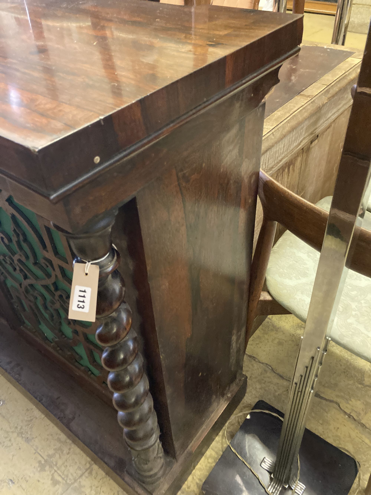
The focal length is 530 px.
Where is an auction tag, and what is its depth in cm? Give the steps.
Pixel: (84, 292)
Edges: (81, 319), (84, 263)
Size in pixels = √((84 - 81)² + (319 - 263)²) = 56 px
Real size ≈ 9.0 cm
Depth = focal length × real size / size in pixels = 530 × 9.0 / 56 = 85.2 cm
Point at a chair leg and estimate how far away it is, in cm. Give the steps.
Pixel: (259, 271)
Edges: (245, 349), (268, 220)
Size in pixels = √((268 - 245)² + (349 - 220)²) = 131 px
Real size ≈ 32.5 cm
Depth = focal length × real size / size in pixels = 530 × 32.5 / 131 = 131.5 cm
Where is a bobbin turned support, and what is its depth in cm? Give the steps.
Pixel: (122, 352)
Edges: (93, 225), (152, 483)
Size in pixels = √((152 - 93)² + (483 - 225)²) = 265 px
Real size ≈ 48.9 cm
Depth = focal length × real size / size in pixels = 530 × 48.9 / 265 = 97.8 cm
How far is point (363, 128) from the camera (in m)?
0.743
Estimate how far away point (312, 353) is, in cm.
103.0
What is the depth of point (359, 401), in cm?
168.3
